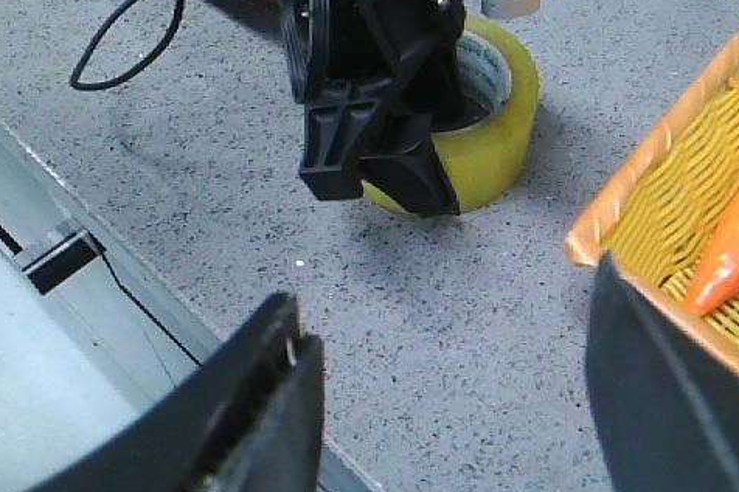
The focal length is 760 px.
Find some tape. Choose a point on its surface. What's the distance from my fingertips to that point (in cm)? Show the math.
Where the fingertips would meet: pixel (454, 343), depth ≈ 11.7 cm
Tape: pixel (482, 155), depth ≈ 36.8 cm
Forward = object depth − fingertip depth = 36.8 − 11.7 = 25.1 cm
Right of the fingertips ≈ 2.0 cm
Down from the fingertips ≈ -2.1 cm
Total distance = √(forward² + right² + down²) = √(25.1² + 2.0² + (-2.1)²) = 25.3 cm
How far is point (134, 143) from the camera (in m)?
0.421
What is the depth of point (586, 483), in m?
0.313
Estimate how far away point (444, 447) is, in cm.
32.0
